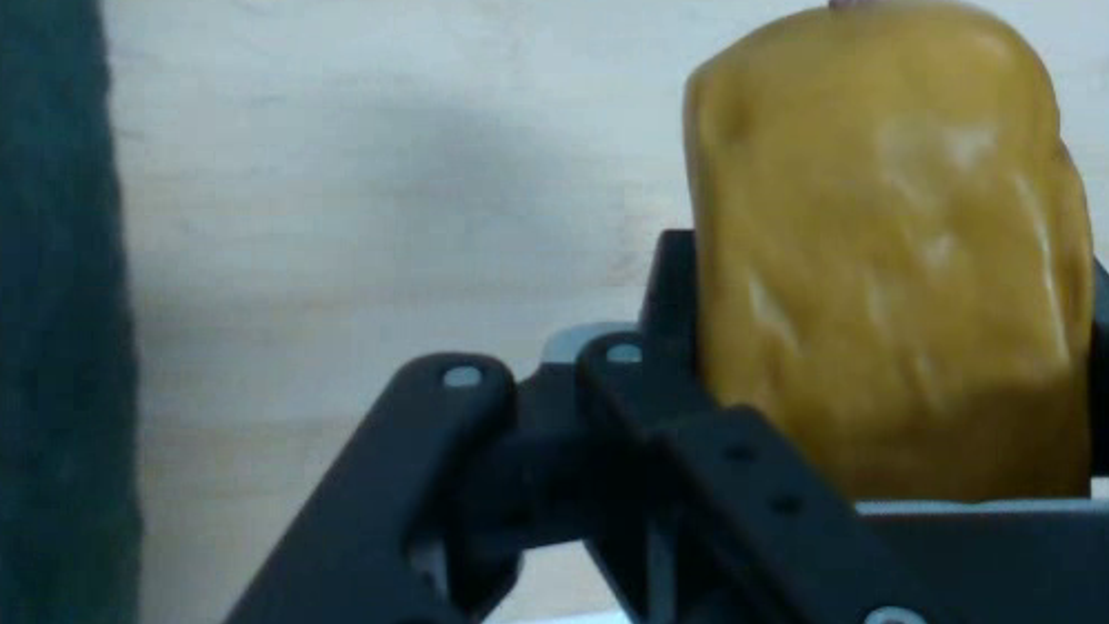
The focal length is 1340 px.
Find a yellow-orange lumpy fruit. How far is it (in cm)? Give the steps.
Position in the image: (892, 243)
Opposite edges: (695, 257), (1093, 239)
Apparent size = sqrt((1093 - 695)^2 + (257 - 239)^2) = 398 px
Real size: about 4.7 cm
Distance from the camera = focal length * real size / apparent size = 1340 * 4.7 / 398 = 15.8 cm
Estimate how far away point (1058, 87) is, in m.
0.35
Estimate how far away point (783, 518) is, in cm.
10.8
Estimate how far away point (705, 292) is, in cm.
15.7
